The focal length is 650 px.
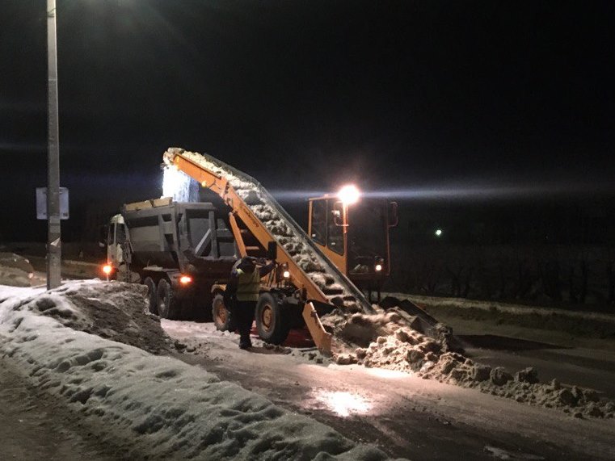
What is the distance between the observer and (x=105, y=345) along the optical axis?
8820mm

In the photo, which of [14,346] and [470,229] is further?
[470,229]

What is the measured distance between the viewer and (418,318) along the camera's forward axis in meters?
11.0

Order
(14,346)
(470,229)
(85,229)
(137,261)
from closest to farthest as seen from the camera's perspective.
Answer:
1. (14,346)
2. (137,261)
3. (470,229)
4. (85,229)

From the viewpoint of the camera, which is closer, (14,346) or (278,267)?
(14,346)

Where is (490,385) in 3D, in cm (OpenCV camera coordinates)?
(233, 198, 826)

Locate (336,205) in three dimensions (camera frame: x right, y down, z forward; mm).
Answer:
(584, -503, 12977)

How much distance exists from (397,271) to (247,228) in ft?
47.9

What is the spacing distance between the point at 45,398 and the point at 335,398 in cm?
340

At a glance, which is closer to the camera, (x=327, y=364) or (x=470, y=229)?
(x=327, y=364)

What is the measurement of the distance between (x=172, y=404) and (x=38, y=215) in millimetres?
9595

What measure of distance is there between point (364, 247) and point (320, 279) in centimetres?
180

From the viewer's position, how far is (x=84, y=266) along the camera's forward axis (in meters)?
41.2

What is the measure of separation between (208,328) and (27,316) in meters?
4.01

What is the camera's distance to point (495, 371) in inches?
328

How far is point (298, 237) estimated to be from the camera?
13.0 m

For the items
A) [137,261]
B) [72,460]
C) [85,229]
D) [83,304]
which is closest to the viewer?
[72,460]

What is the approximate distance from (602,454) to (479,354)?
5.84 m

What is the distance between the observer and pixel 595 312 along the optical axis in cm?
1661

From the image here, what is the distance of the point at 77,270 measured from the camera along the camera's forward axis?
3941cm

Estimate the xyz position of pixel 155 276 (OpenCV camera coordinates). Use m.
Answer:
(-3.87, 1.17, 16.47)

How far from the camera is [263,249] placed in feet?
44.9

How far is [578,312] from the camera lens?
1698 centimetres
